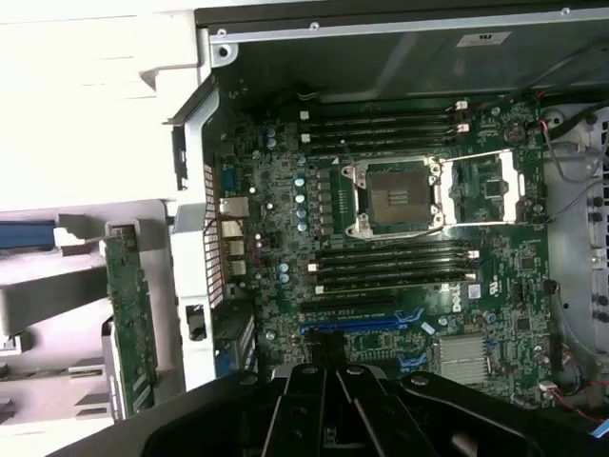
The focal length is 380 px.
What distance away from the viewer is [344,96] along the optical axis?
13.52 inches

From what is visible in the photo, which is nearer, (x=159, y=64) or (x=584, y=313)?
(x=159, y=64)

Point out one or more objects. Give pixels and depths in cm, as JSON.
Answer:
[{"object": "gpu", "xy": [129, 308], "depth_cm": 31.1}]

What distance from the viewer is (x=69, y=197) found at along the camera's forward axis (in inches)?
14.44

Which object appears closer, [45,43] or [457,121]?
[457,121]

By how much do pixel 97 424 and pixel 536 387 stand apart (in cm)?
43.4

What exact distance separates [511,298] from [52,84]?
493 mm

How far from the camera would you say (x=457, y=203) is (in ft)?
1.153

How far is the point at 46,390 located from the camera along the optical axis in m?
0.363

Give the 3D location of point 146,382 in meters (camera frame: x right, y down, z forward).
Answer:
(-0.139, 0.132, 0.328)

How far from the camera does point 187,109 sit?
8.24 inches

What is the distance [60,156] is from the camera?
0.366 meters

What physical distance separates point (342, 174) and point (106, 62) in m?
0.256

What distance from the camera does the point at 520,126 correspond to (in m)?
0.351

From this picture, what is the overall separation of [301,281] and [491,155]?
0.216m

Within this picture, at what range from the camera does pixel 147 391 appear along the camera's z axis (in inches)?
13.01

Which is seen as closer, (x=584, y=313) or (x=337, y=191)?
(x=337, y=191)

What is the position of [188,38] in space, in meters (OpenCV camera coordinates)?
(-0.061, -0.104, 0.199)
